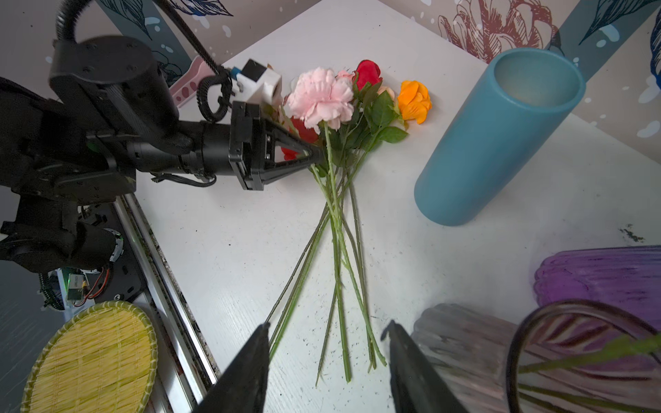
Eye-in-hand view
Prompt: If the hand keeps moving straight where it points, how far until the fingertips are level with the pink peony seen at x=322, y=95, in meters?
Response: about 0.241 m

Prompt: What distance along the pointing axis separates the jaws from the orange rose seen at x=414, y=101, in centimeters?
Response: about 37.3 cm

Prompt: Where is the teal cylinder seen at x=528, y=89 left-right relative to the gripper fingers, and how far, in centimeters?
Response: right by 19.0 cm

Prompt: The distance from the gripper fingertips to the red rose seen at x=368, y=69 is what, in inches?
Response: about 16.1 in

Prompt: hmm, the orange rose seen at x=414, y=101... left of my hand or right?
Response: right

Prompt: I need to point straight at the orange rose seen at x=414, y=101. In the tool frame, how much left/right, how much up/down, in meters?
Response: right by 0.153 m and up by 0.054 m

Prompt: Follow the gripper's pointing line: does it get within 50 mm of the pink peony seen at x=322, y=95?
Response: no

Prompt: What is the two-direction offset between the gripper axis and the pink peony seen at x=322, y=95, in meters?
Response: left by 0.005 m and up by 0.070 m

